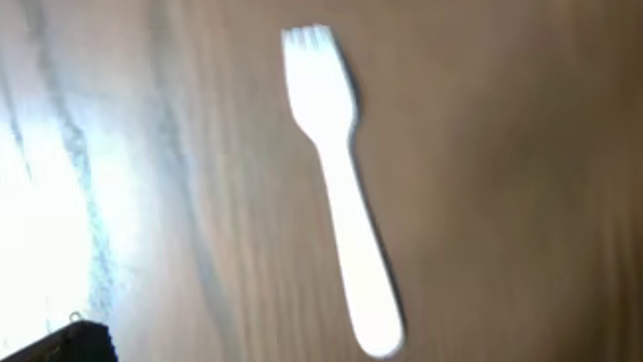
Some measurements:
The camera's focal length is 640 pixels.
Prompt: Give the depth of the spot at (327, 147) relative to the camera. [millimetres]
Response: Roughly 305 mm from the viewpoint.

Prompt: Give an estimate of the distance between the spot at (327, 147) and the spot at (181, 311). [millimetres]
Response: Straight line: 103 mm.

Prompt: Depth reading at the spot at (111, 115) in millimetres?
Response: Close to 307 mm.

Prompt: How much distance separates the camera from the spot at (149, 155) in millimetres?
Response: Maybe 309 mm.

